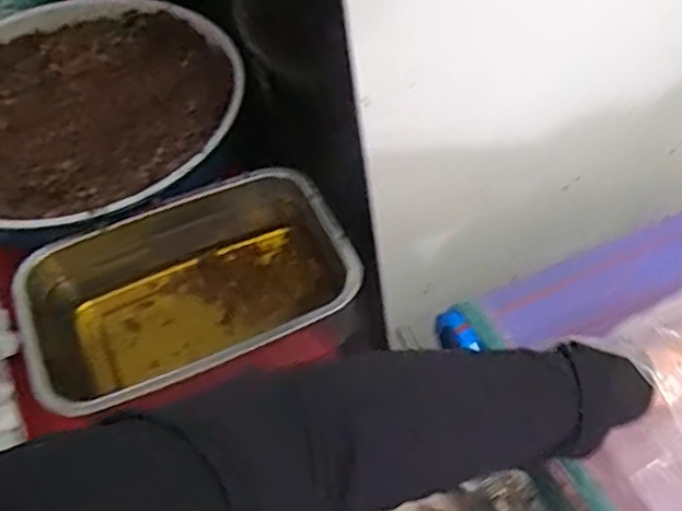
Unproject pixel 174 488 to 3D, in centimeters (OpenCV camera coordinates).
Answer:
(-6.1, 8.8, 26.4)

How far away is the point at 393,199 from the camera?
1.759ft

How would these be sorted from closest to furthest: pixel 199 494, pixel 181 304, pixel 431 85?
pixel 199 494 < pixel 431 85 < pixel 181 304

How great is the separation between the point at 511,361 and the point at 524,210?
305 millimetres

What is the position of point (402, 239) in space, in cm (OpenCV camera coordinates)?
(5.2, -1.3, 57.2)

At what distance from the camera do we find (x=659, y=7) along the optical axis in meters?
0.529

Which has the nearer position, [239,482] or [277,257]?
[239,482]

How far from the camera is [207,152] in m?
0.562

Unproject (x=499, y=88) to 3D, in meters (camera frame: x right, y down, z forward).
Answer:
(0.119, -0.123, 0.517)

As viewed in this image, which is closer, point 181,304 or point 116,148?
point 181,304

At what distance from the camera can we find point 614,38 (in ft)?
1.755

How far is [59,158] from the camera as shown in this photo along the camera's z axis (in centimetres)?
63.5

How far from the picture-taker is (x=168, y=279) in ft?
1.789

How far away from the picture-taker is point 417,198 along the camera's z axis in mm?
549

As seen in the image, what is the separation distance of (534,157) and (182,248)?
0.966 ft

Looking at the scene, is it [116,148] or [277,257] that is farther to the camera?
[116,148]

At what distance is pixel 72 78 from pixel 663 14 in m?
0.488

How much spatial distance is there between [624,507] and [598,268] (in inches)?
7.79

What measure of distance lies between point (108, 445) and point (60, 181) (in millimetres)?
420

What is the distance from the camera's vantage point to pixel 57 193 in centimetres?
62.7

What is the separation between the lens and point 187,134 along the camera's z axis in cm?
58.6

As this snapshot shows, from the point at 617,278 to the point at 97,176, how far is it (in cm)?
43.2

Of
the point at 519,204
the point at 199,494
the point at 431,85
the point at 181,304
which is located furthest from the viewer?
the point at 519,204
